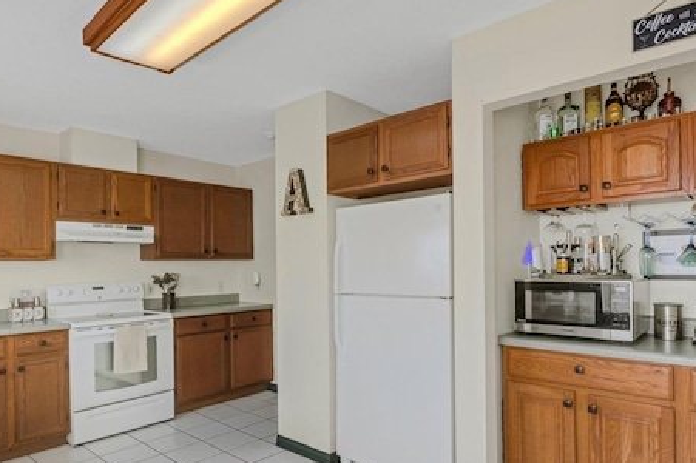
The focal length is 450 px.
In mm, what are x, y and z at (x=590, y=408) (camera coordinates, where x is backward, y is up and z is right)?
(-2133, -868, 1187)

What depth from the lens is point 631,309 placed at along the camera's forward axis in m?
2.17

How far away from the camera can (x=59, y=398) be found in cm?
336

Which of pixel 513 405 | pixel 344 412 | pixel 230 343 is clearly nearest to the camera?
pixel 513 405

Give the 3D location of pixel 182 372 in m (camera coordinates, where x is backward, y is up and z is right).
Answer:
(-4.08, -1.31, -1.52)

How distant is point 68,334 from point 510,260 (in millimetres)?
3278

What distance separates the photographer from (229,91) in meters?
3.24

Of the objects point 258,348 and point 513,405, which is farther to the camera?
point 258,348

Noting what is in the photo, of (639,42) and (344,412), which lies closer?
(639,42)

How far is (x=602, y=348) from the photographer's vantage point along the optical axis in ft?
6.95

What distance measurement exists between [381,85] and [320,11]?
3.17 ft

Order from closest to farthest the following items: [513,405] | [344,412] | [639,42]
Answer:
1. [639,42]
2. [513,405]
3. [344,412]

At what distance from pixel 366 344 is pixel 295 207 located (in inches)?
44.7

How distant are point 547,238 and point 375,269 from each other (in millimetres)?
1132

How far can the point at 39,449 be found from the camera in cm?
327

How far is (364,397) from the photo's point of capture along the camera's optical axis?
9.30ft

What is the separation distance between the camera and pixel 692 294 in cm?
242

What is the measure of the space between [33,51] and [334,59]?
1.68m

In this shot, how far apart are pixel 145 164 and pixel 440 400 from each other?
12.5 feet

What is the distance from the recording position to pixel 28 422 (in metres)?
3.21

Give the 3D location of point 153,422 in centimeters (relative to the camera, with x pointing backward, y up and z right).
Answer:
(-378, -164, -167)

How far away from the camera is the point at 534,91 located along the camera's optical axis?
2.23 metres
